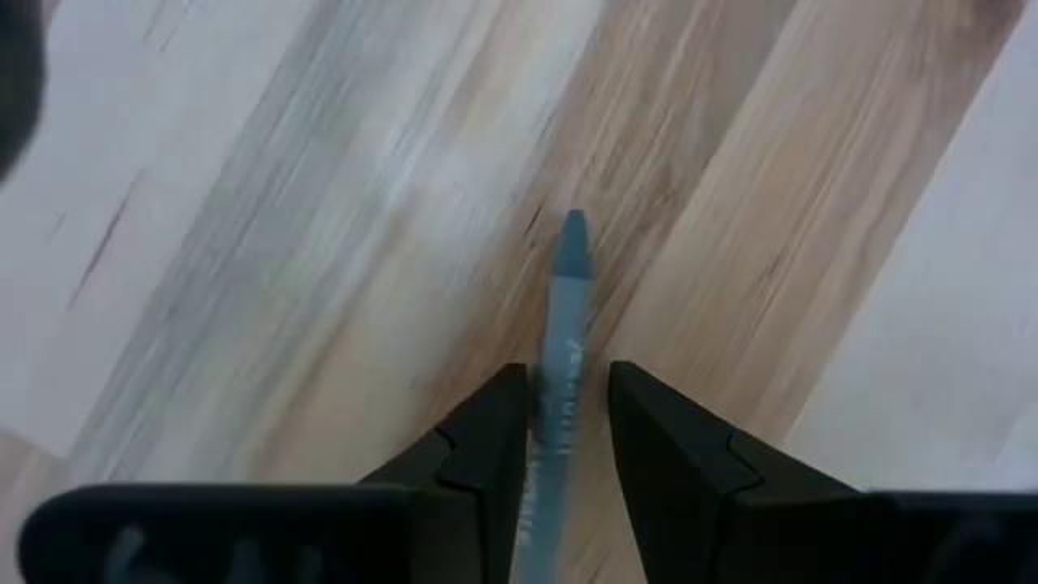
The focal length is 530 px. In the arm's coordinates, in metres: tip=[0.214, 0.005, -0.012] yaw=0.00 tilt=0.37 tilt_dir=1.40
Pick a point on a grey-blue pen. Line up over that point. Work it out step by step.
Grey-blue pen: pixel (571, 274)
Spot straight below the gripper: (571, 389)
Error right in the picture ≈ 0.000 m
Error up in the picture ≈ 0.024 m
Picture right, in the arm's axes = (cos(yaw), sin(yaw)) = (cos(0.00), sin(0.00)) = (1.000, 0.000)
Picture up, in the arm's axes = (-sin(yaw), cos(yaw)) = (0.000, 1.000)
Move = error right × picture right + error up × picture up = 0.000 × (1.000, 0.000) + 0.024 × (0.000, 1.000) = (0.000, 0.024) m
New position = tip + move = (0.214, 0.005) + (0.000, 0.024) = (0.214, 0.029) m
Distance to move = √(0.000² + 0.024²) = 0.024 m
Lined up before the move (within 0.02 m)? 0.024 ≥ 0.02, so no
